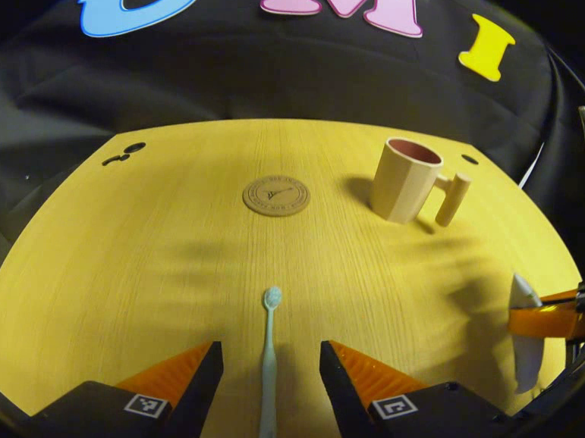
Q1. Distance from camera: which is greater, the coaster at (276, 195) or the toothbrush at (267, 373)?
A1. coaster

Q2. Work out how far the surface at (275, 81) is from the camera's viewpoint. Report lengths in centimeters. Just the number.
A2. 48

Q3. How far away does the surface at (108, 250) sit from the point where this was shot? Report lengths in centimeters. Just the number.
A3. 23

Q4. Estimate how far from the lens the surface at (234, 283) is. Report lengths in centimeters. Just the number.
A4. 22

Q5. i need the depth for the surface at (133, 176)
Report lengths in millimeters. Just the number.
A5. 363

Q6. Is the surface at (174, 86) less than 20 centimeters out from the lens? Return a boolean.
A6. False

